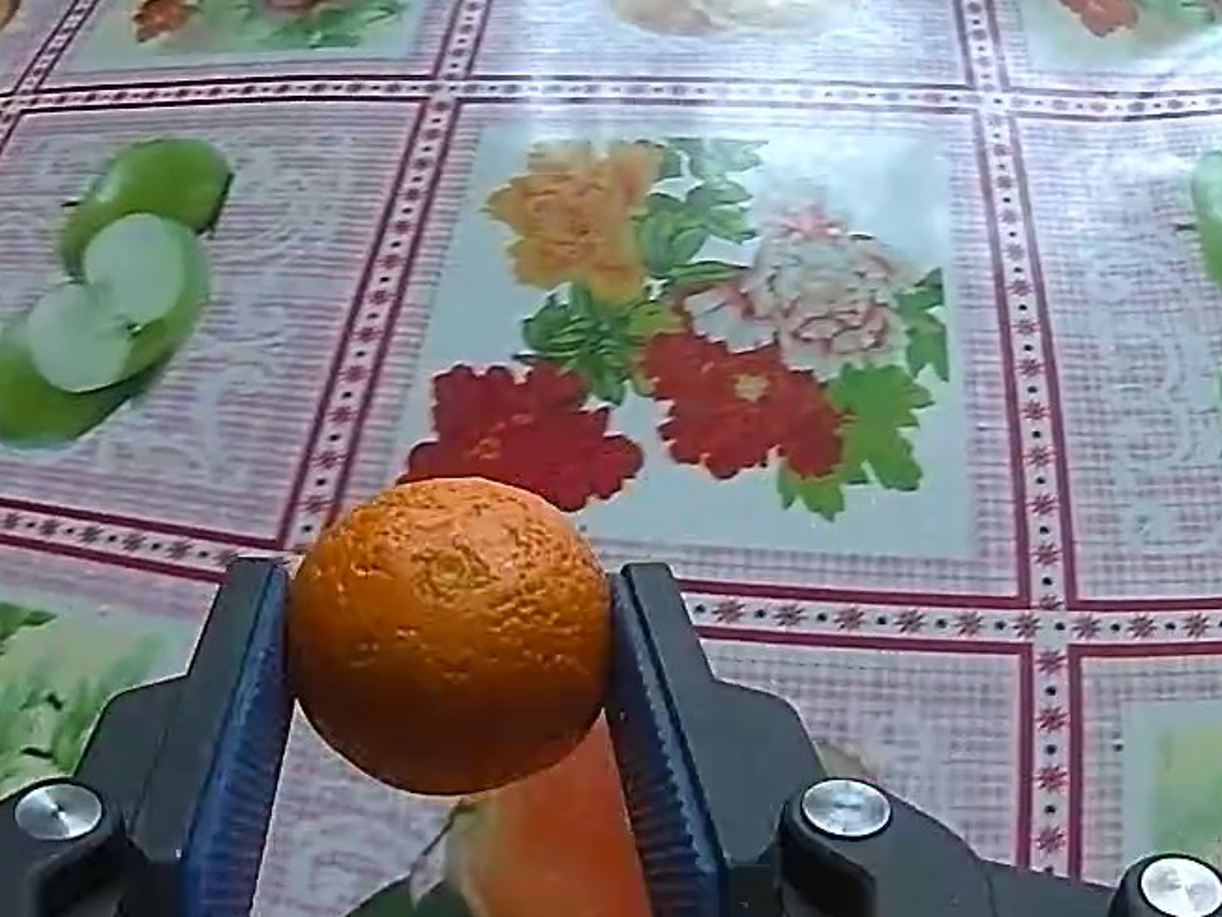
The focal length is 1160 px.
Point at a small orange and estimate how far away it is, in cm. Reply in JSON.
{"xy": [447, 616], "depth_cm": 10.6}
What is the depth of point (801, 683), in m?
0.16
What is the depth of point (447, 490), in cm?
11.8
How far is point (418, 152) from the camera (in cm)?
25.3
